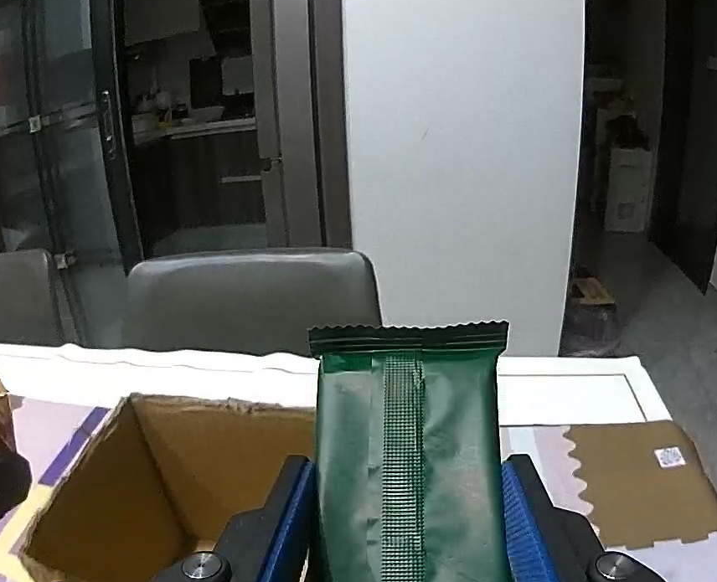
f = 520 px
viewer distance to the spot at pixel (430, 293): 1426 mm
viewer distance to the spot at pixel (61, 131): 1487 mm
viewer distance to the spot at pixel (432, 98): 1207 mm
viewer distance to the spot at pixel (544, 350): 1452 mm
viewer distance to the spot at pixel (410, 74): 1189 mm
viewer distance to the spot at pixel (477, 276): 1387 mm
